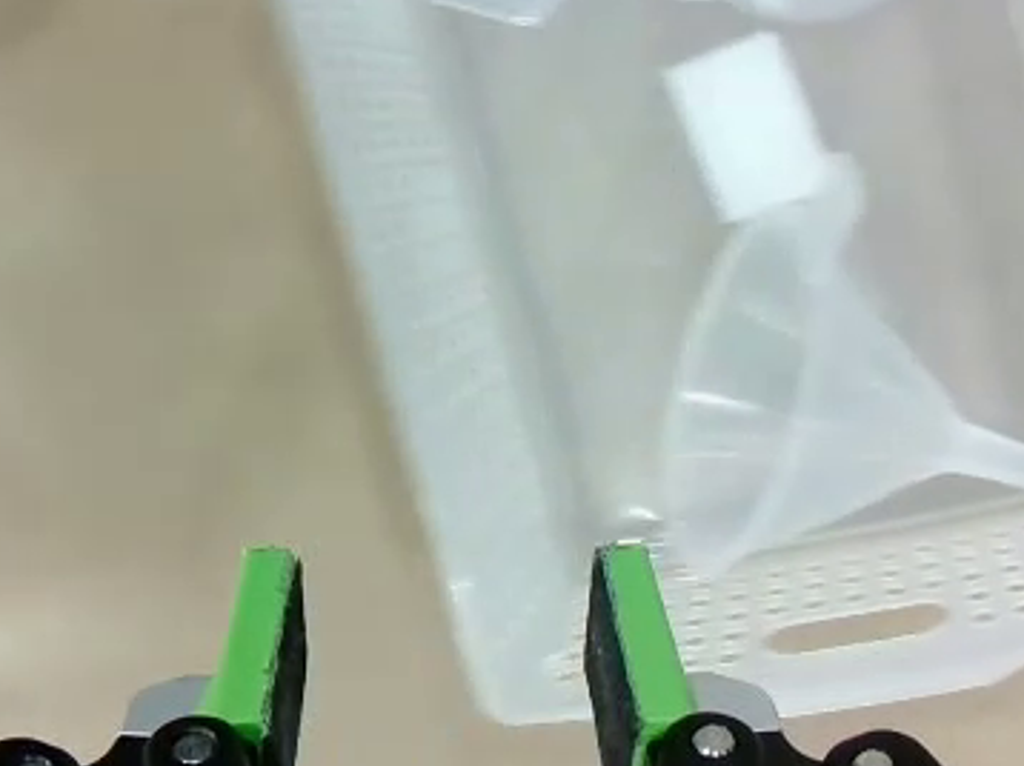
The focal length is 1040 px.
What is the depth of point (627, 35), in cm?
30.9
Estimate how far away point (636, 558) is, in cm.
14.0
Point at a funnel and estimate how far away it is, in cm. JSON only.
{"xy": [802, 413], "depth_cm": 31.0}
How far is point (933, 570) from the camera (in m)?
0.278
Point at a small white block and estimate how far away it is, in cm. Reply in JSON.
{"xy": [739, 98], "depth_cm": 30.0}
